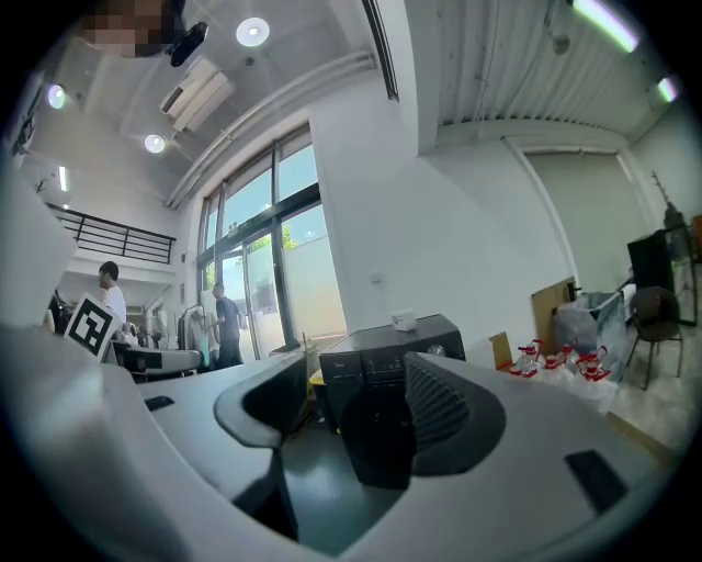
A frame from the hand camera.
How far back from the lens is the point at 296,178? 2.440 m
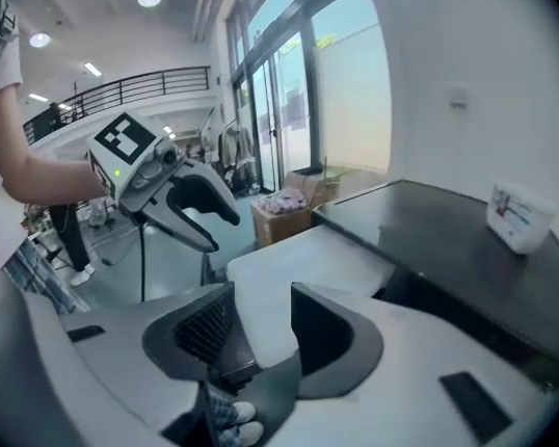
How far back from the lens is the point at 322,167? 1.624 m
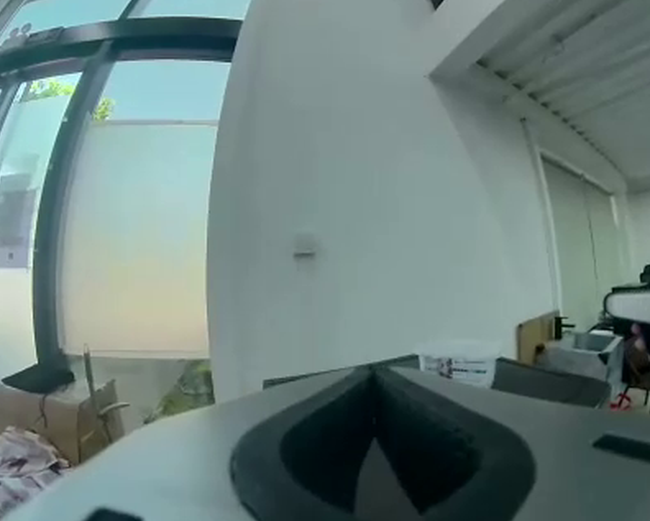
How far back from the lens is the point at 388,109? 1.167 m
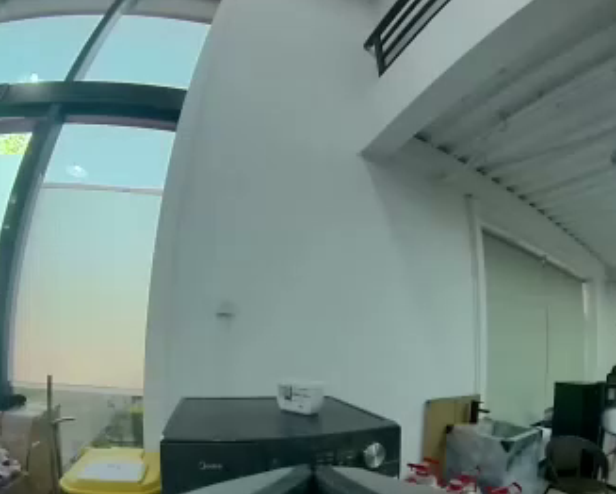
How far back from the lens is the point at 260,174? 1.666 m
